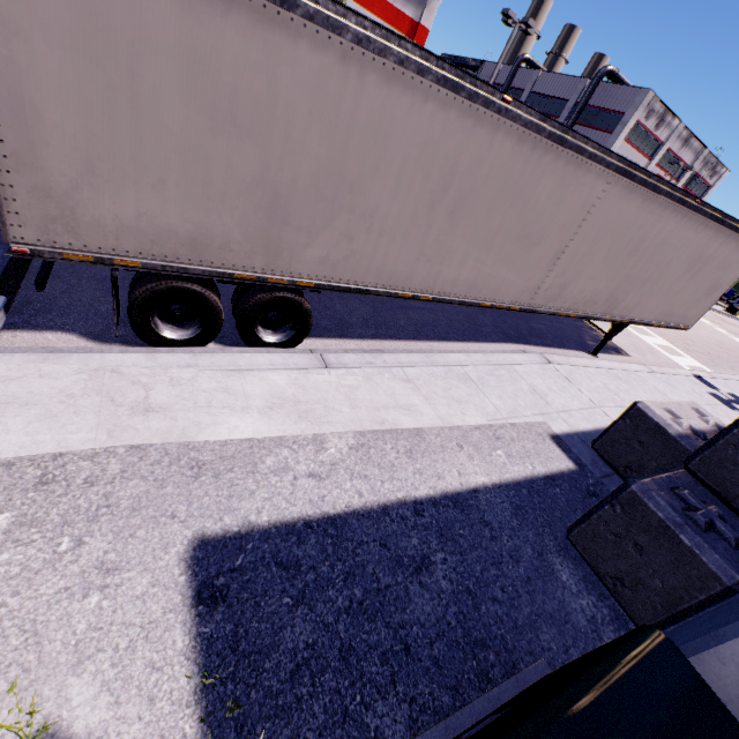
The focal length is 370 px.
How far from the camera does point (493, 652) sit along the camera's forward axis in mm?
2750

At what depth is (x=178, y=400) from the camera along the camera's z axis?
3566mm

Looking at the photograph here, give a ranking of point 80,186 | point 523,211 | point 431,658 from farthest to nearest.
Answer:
point 523,211 > point 80,186 > point 431,658

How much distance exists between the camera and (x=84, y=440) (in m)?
2.91

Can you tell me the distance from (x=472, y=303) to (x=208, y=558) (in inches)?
221

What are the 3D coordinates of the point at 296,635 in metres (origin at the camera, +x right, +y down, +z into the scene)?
(-0.47, 1.70, 2.35)

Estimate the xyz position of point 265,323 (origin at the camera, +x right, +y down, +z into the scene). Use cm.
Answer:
(-155, -67, 546)

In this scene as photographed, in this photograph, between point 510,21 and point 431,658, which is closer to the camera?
point 431,658

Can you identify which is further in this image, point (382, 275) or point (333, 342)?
point (333, 342)

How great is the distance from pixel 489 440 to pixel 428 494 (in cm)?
156

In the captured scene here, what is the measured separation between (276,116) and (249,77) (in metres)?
0.36

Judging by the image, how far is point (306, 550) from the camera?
2.81 meters

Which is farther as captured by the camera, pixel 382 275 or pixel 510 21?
pixel 510 21

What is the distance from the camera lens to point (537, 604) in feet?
10.6

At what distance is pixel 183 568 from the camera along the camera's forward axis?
2410mm

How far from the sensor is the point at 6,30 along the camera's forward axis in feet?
8.89

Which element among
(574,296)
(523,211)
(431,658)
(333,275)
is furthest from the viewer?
(574,296)

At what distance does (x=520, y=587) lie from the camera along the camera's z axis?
130 inches

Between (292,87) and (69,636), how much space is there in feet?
14.9

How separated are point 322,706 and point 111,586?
4.69 ft

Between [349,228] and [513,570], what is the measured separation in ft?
13.9

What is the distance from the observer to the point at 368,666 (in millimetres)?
2375

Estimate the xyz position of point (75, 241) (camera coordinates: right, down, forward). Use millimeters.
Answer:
(-2961, -1285, 3723)
